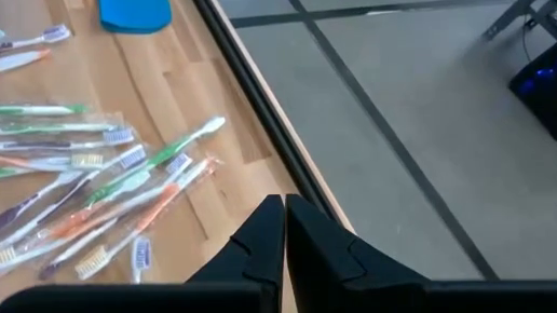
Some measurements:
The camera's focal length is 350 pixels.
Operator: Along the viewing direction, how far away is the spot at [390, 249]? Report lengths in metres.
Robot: ~1.46 m.
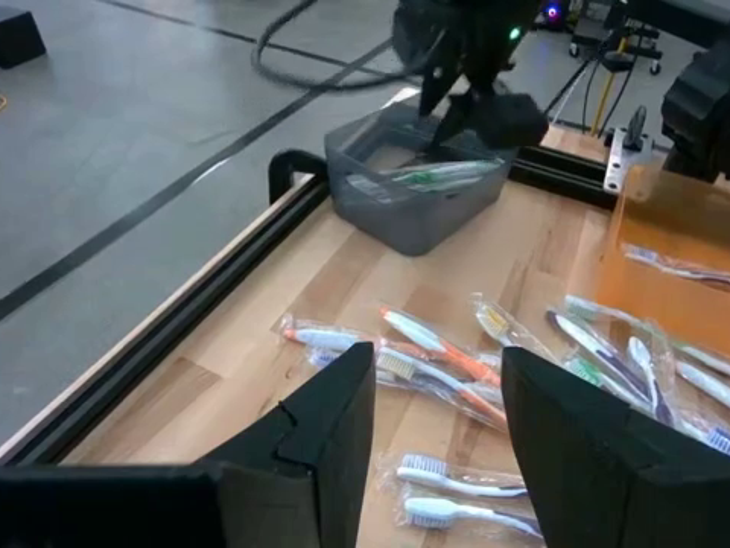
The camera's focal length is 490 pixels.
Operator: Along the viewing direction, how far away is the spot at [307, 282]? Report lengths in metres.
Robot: ~0.45 m.
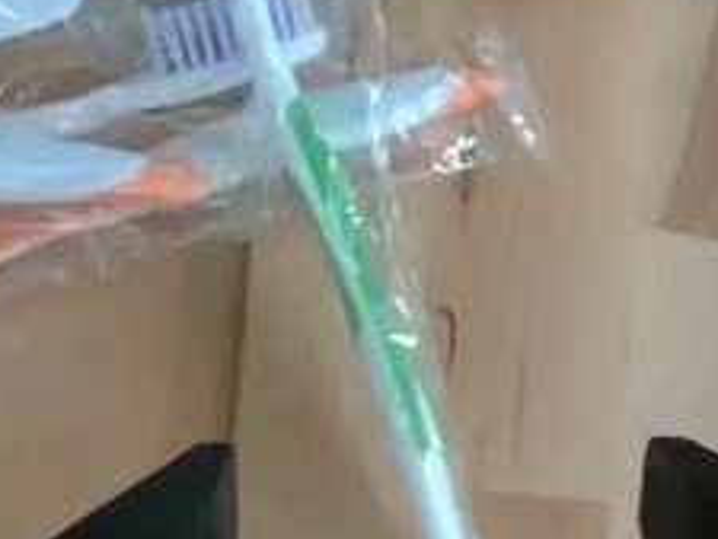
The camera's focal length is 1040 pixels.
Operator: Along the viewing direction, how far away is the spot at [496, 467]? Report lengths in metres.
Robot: ~0.19 m.
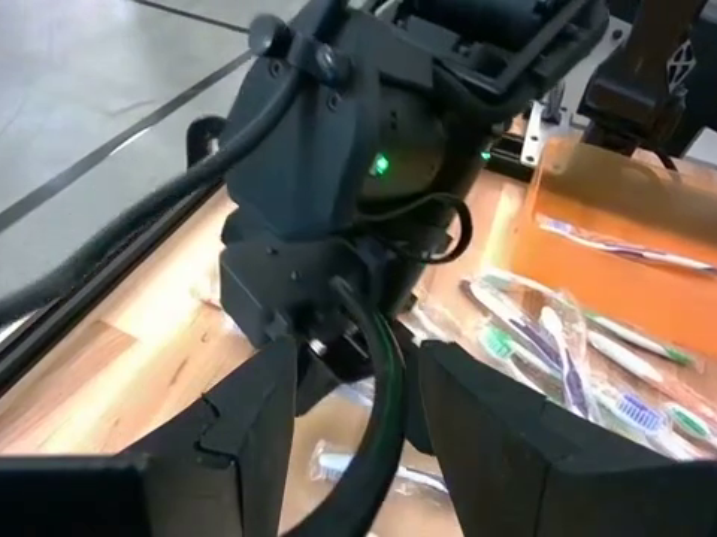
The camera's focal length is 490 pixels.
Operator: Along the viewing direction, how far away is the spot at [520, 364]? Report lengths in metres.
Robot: ~0.39 m.
